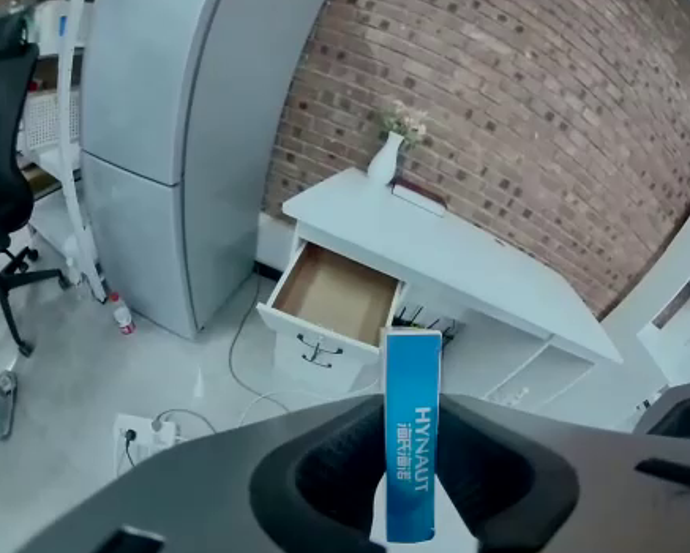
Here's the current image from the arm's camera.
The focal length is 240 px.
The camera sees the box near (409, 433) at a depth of 0.083 m.
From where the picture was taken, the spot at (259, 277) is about 1.510 m away.
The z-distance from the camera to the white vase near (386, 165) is 0.927 m.
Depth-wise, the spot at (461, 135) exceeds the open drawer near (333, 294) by 0.124 m.
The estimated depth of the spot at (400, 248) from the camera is 0.591 m.
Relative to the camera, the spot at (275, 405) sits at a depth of 0.958 m.
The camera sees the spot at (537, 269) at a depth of 0.920 m.
